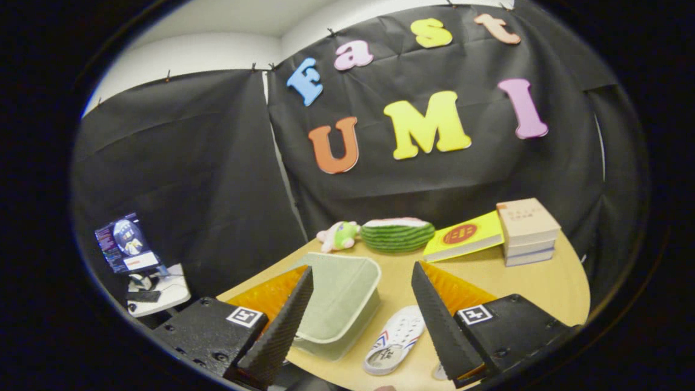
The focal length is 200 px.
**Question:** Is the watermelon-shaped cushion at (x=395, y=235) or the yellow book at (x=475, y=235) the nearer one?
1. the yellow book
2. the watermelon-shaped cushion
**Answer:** 1

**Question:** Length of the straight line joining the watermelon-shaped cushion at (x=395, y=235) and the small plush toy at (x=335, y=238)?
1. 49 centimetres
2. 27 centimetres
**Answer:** 2

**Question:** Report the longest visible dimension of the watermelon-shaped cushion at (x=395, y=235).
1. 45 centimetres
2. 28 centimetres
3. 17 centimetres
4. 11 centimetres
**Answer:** 2

